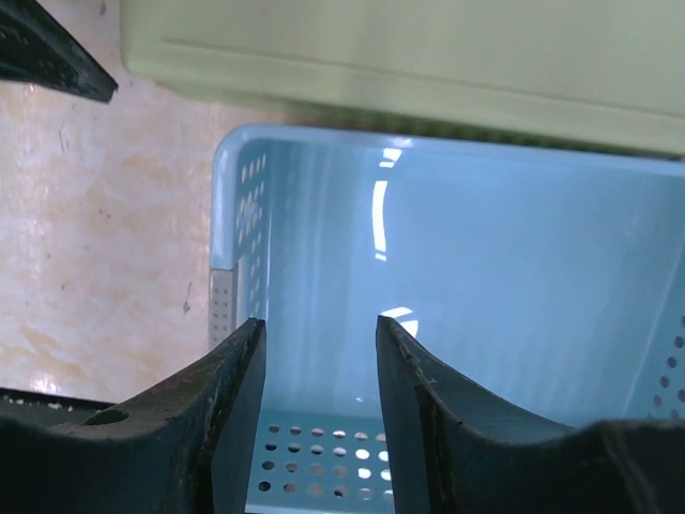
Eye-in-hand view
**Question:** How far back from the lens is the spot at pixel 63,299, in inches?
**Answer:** 12.0 inches.

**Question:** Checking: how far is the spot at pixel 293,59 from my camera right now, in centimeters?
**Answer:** 18.6 centimeters.

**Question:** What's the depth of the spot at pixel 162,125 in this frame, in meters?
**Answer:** 0.271 meters.

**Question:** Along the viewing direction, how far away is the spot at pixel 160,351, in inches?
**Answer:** 12.5 inches.

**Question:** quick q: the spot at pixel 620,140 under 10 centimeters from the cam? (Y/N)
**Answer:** N.

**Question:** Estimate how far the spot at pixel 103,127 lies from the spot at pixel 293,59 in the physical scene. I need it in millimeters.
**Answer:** 149 millimeters.

